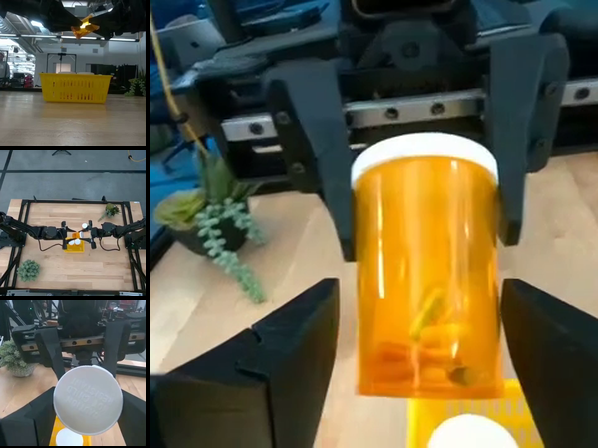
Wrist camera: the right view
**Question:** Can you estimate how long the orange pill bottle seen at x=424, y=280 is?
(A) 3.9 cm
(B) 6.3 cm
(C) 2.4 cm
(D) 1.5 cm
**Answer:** B

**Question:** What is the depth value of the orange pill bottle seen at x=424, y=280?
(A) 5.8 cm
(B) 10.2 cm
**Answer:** B

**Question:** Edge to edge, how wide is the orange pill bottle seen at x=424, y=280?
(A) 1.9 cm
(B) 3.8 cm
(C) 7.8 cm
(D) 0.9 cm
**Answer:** B

